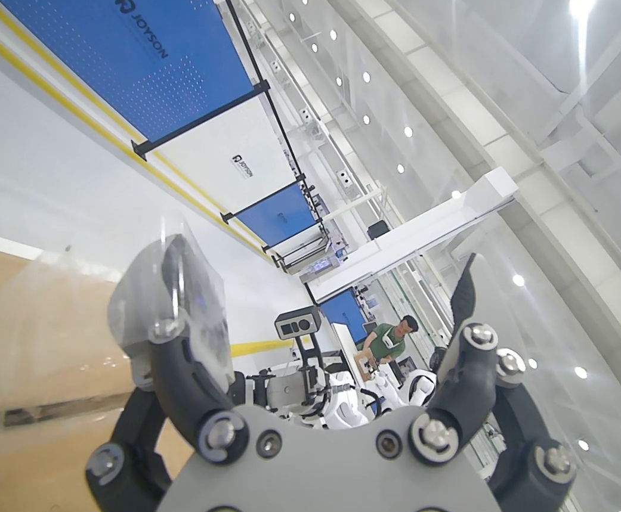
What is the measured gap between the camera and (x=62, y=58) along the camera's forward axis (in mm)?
1583

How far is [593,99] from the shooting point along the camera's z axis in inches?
173.42

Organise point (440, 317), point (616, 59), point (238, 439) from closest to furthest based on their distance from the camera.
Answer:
1. point (238, 439)
2. point (616, 59)
3. point (440, 317)

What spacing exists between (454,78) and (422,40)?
1440mm

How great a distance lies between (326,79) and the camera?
8.31 meters

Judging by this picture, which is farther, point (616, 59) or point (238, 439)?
point (616, 59)

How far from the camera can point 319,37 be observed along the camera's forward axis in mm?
8302

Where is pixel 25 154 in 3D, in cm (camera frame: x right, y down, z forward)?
(-129.1, -45.8, 126.8)

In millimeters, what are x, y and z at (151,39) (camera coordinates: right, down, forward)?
(-968, -1305, 1652)

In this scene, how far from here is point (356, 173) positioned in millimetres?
8040

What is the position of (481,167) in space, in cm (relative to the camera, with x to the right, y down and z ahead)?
(427.6, -222.3, 671.9)

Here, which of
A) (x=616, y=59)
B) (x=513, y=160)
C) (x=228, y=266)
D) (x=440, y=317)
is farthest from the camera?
(x=440, y=317)

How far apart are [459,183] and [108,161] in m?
7.45

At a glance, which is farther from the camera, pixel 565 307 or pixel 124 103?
pixel 565 307

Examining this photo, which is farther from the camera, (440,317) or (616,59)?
(440,317)

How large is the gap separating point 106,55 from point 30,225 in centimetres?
119.2

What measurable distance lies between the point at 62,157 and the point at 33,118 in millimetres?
219

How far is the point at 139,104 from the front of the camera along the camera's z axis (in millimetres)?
1991

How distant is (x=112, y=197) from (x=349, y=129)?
7.81 meters

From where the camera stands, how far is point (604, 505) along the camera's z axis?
5.59 metres

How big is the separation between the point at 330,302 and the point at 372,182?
11.837 ft

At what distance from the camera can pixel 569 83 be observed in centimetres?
460.2

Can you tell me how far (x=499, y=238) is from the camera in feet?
23.15
